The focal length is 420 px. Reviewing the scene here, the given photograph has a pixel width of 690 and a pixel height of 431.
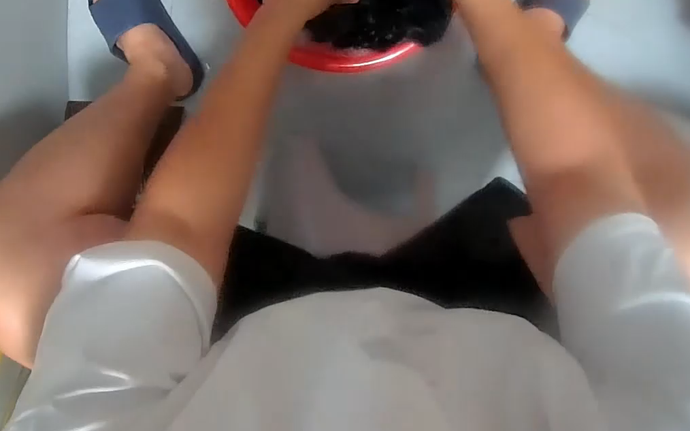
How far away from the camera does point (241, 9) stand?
1.771 ft

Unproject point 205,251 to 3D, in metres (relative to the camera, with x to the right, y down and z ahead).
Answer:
(-0.118, 0.034, 0.346)

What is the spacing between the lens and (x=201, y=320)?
299 millimetres

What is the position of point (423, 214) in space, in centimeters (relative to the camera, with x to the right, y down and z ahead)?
(13.7, 0.0, 73.0)

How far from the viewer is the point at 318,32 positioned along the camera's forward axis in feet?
1.887

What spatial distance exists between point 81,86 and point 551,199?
77.6 cm

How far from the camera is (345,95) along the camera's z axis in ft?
2.292

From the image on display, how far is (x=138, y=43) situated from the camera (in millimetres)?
548

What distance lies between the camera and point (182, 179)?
33.6cm

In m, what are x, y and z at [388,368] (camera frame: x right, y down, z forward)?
(0.025, 0.090, 0.234)

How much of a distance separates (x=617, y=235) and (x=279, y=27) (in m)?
0.366

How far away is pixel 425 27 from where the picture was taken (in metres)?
0.447

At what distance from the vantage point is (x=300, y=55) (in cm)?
59.2

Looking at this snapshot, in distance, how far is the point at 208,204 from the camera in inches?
13.56
